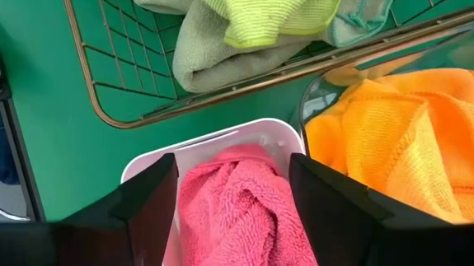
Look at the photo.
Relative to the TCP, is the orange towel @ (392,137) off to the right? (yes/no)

yes

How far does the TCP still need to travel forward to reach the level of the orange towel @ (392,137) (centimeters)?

6.3

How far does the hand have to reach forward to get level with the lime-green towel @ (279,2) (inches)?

3.2

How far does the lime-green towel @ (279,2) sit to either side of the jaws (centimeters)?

3.1 to the right

